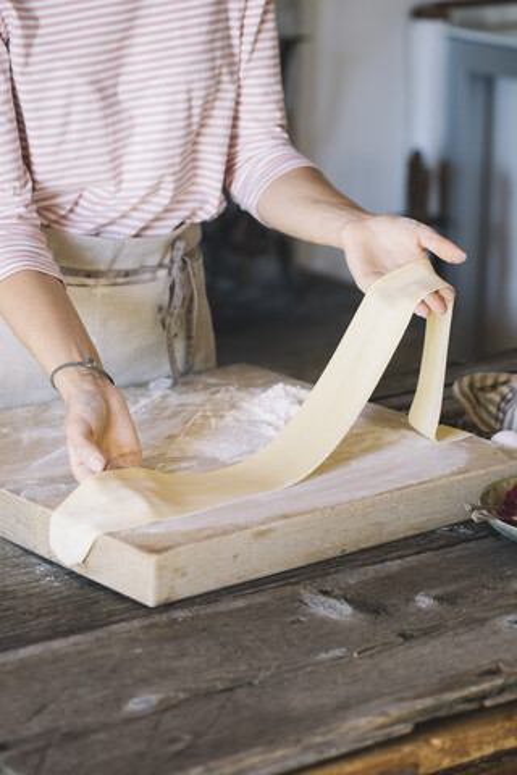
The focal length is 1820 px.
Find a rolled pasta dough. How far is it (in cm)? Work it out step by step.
Location: (293, 439)
Edge pixels: (57, 556), (451, 314)
Size in the image = √((451 - 57)² + (556 - 314)²) = 462 px
Real size ≈ 50.0 cm
Distance = focal length × real size / size in the image = 1820 × 50.0 / 462 = 197.0 cm
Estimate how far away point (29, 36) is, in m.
2.06
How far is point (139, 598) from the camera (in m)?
1.76
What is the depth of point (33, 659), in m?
1.66
